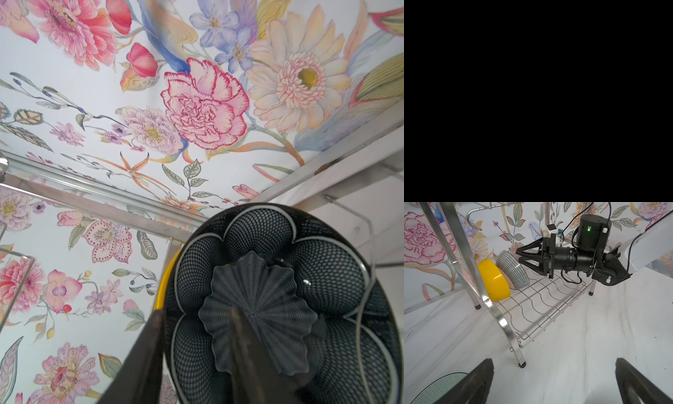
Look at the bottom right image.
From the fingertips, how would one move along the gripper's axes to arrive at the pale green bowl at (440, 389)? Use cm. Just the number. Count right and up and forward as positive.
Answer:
-19.5, -14.9, 6.7
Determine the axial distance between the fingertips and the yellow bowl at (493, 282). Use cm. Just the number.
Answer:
21.3
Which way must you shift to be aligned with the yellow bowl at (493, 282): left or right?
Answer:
left
